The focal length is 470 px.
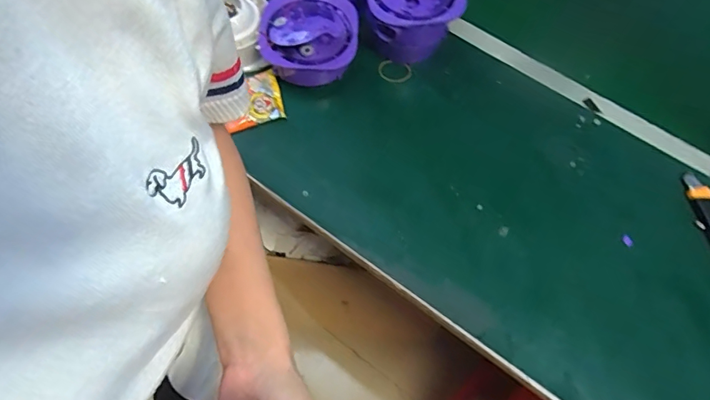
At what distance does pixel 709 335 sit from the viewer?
1.993 feet

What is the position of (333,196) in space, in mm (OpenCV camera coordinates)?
(-30, -5, 641)

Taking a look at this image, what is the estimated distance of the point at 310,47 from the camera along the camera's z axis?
25.53 inches

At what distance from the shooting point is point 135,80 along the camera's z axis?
0.660ft

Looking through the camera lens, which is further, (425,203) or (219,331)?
(425,203)

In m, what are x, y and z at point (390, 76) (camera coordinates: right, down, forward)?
(0.054, -0.189, 0.712)

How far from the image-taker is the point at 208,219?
0.248 metres

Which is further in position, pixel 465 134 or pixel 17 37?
pixel 465 134

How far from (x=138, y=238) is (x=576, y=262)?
0.578 meters

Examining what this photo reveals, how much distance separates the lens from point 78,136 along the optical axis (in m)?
0.182

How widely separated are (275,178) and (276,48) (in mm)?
180

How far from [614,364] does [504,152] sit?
29.7cm

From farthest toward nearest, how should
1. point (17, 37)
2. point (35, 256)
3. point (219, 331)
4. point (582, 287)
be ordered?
1. point (582, 287)
2. point (219, 331)
3. point (35, 256)
4. point (17, 37)

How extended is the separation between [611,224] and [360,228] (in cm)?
34.0

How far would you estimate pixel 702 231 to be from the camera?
2.131 feet

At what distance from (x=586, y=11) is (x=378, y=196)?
0.807m

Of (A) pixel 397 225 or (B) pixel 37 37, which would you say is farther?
(A) pixel 397 225

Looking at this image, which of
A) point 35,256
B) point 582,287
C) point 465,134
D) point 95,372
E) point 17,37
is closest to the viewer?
point 17,37

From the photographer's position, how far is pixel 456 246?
0.632 meters

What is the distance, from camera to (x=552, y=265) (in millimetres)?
632

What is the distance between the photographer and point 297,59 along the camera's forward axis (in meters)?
0.650

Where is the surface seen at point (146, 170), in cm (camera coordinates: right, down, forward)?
(-9.4, -1.4, 21.2)

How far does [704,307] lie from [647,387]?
13.4cm
